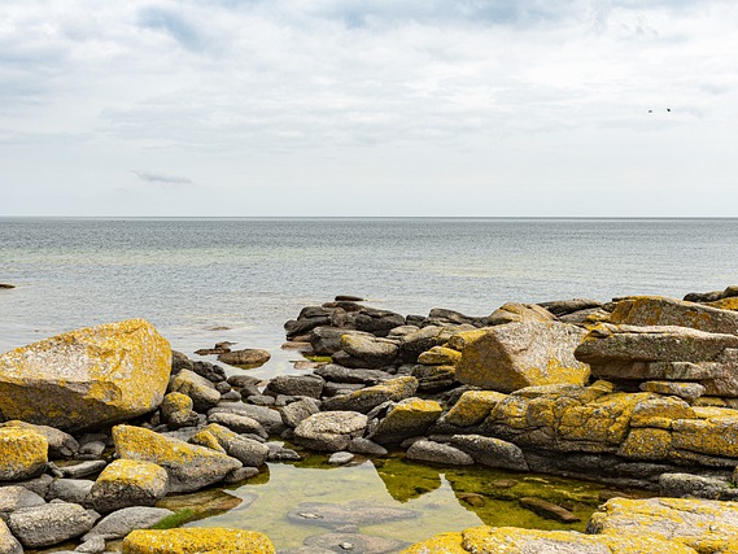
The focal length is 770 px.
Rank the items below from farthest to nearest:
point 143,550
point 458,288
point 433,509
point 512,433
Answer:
point 458,288, point 512,433, point 433,509, point 143,550

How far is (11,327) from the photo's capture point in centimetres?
3394

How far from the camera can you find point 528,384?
16.6m

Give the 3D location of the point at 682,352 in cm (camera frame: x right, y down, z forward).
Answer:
(597, 143, 1466)

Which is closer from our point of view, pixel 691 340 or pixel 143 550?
pixel 143 550

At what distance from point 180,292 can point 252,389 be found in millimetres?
31724

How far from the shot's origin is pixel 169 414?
16.7 metres

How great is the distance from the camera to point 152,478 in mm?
12247

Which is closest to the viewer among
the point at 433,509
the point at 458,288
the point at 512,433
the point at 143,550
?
the point at 143,550

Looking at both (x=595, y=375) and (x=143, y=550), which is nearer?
(x=143, y=550)

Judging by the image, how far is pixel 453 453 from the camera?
14.6 m

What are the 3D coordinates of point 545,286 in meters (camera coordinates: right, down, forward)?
(13.30, 0.69, 58.01)

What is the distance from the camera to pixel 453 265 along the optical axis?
78568mm

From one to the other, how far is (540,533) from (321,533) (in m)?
3.92

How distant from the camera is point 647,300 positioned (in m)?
18.0

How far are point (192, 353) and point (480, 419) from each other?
1493 centimetres

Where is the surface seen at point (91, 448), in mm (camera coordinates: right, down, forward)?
(-5455, 3366, 15044)

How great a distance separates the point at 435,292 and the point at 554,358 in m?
35.1

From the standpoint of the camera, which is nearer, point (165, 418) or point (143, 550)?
point (143, 550)

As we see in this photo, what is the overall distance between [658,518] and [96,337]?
39.1ft

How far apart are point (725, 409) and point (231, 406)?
1043 centimetres

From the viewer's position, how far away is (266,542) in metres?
9.38

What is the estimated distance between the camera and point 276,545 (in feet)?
34.6
